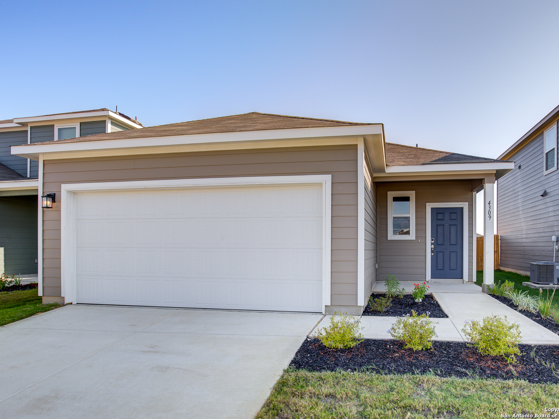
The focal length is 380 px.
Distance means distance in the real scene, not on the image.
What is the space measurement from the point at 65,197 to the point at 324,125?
4.54m

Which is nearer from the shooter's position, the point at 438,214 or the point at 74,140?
the point at 74,140

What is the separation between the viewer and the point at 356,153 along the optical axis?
18.4 feet

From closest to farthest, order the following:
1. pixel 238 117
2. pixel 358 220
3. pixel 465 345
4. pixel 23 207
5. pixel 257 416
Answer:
1. pixel 257 416
2. pixel 465 345
3. pixel 358 220
4. pixel 238 117
5. pixel 23 207

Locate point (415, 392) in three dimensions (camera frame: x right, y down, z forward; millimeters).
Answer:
(1022, 1377, 2908)

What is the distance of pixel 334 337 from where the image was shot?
3.91m

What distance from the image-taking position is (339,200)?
5612mm

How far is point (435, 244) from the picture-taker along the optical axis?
9.55 m

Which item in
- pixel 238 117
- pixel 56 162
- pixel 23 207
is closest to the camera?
pixel 56 162

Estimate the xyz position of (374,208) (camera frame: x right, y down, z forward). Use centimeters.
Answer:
(213, -3, 865)

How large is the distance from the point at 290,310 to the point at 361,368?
2427 mm

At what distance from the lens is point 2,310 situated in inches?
245

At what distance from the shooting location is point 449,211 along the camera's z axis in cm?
955

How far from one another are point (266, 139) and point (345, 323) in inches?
112

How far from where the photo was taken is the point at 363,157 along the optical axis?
5659 millimetres

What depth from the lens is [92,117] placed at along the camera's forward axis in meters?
11.4

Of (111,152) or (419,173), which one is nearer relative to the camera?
(111,152)

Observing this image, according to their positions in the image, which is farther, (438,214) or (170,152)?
(438,214)

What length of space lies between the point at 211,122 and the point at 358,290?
4316 mm

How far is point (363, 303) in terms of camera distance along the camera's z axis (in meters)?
5.60

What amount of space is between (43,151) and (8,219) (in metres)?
6.31

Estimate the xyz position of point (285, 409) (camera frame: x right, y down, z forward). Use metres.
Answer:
(0.04, 1.36, 2.61)

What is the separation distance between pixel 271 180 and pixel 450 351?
10.7ft
